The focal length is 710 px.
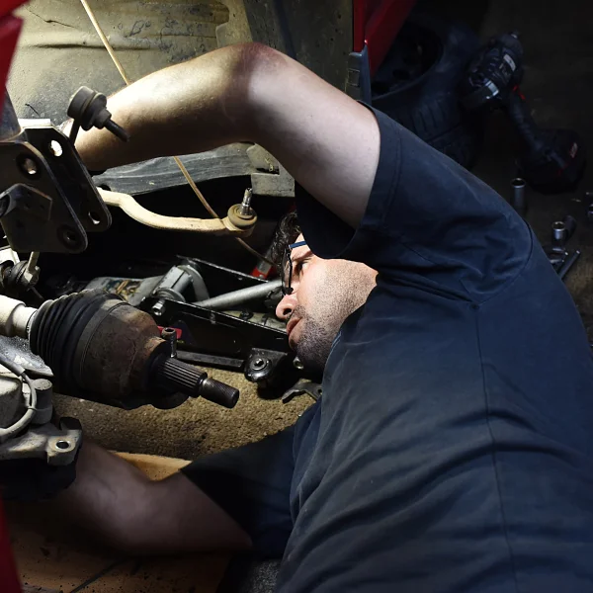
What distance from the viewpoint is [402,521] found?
86 cm

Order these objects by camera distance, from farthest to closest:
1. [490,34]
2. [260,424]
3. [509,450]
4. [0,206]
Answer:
[490,34], [260,424], [509,450], [0,206]

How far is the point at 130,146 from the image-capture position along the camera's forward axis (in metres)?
0.96

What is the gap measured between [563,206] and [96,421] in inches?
64.9

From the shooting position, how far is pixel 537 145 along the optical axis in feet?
7.75

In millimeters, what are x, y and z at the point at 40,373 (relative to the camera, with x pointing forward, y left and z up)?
(1006, 362, -108)

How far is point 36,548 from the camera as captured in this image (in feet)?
4.48

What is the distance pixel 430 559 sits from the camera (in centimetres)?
84

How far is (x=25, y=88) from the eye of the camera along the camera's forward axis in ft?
6.39

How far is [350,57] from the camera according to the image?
68.2 inches

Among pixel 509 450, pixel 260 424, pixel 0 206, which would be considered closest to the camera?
pixel 0 206

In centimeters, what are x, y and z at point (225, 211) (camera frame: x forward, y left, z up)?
(219, 22, 26)

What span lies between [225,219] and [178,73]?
483 millimetres

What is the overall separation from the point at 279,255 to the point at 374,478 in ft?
3.41

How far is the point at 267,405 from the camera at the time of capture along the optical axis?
1.80 meters

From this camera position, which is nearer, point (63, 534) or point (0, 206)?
point (0, 206)

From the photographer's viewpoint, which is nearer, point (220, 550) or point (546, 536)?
point (546, 536)

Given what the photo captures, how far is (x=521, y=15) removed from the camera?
315cm

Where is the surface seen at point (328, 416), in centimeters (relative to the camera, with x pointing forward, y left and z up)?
(105, -5, -18)

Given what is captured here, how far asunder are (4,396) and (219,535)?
0.61 m

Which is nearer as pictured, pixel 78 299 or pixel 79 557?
pixel 78 299

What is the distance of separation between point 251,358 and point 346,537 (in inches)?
35.5

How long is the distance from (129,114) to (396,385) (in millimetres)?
497
